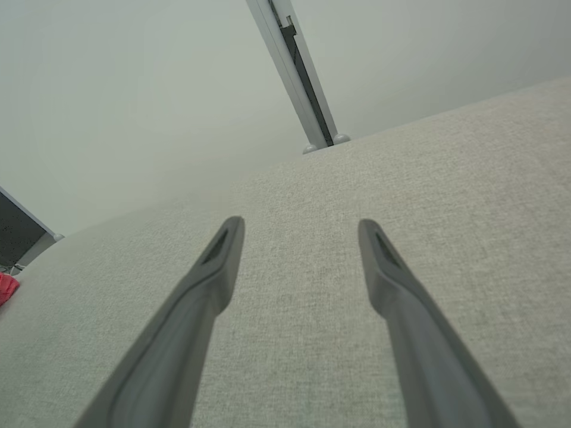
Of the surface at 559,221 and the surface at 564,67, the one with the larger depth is the surface at 564,67.
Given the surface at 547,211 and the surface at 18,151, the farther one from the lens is the surface at 18,151.
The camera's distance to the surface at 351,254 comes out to 21.0 cm.
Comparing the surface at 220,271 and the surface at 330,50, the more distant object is the surface at 330,50.
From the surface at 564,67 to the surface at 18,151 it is 131.3 cm.
